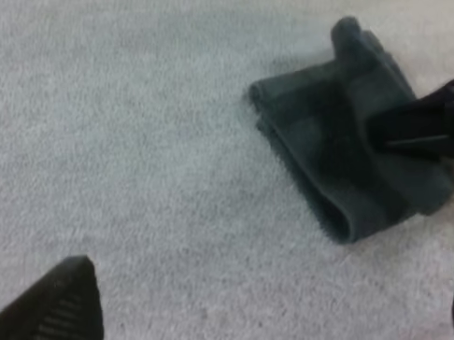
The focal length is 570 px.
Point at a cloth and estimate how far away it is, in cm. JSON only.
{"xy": [315, 108], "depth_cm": 45.9}
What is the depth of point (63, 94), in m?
0.394
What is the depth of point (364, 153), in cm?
45.9
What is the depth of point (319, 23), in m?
0.522
